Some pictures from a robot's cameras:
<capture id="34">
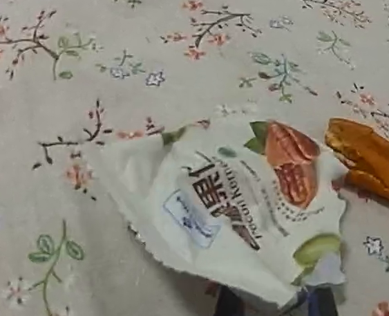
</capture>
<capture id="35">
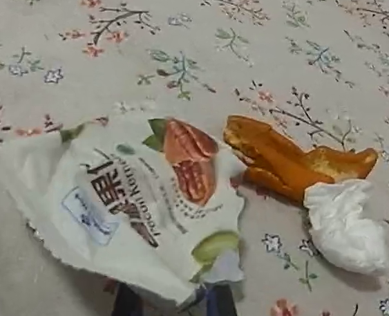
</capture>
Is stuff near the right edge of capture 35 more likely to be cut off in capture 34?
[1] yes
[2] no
[1] yes
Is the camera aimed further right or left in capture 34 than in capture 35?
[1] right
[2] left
[2] left
